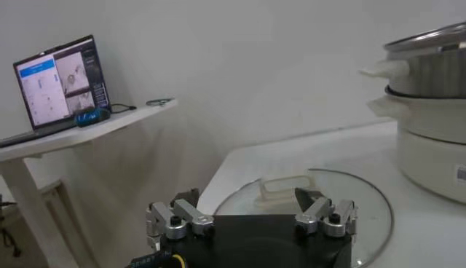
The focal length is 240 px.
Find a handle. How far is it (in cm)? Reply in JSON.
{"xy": [387, 69], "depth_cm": 32.9}
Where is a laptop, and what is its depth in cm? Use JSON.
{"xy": [60, 76], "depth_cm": 79.8}
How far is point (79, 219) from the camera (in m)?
1.122
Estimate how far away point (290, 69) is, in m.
0.698
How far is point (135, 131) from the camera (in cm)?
89.8
